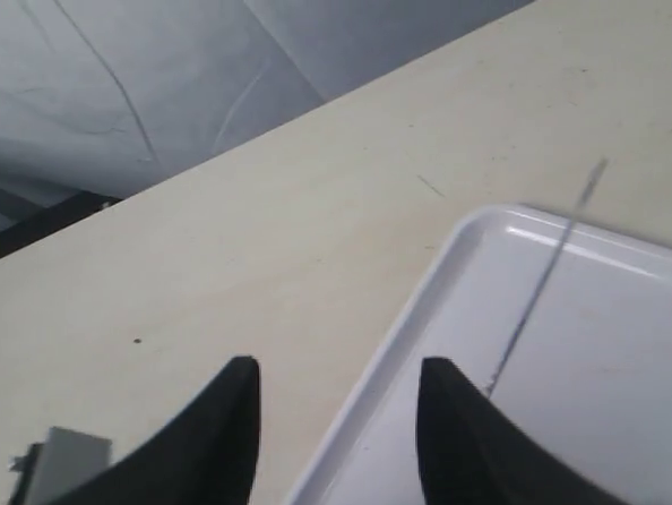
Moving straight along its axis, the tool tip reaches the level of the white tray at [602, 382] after 137 millimetres.
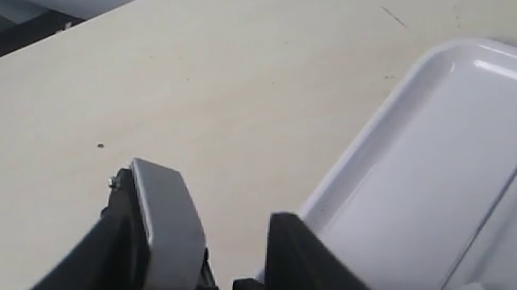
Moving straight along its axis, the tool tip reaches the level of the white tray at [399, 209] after 166 millimetres.
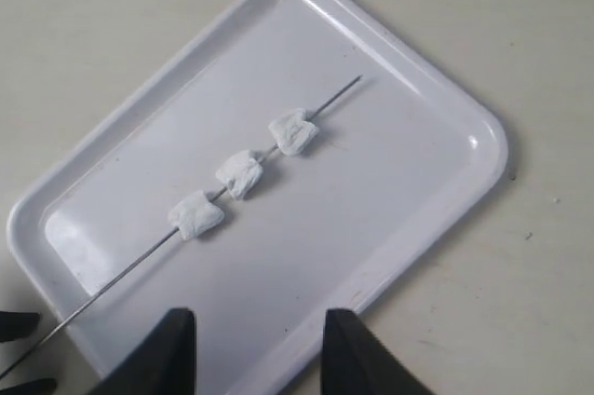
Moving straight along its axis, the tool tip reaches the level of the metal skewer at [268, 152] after 214 millimetres.
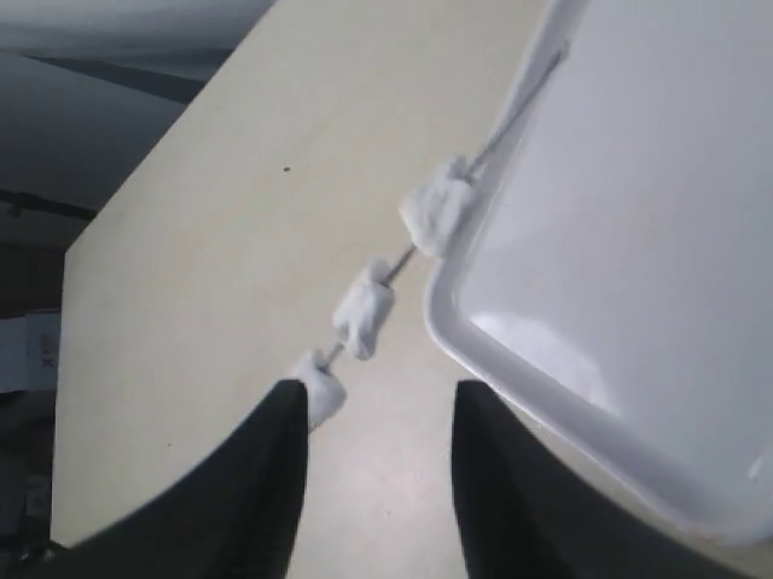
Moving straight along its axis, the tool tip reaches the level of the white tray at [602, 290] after 145 millimetres.
